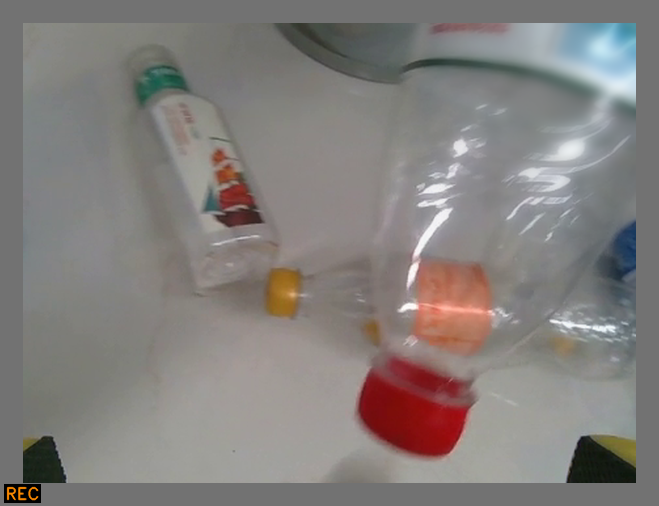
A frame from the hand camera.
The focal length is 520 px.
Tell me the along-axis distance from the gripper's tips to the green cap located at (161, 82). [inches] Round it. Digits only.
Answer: 13
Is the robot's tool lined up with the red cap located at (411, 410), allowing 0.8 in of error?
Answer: No
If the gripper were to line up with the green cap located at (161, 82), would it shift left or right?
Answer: left
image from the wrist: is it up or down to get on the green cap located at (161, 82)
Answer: up
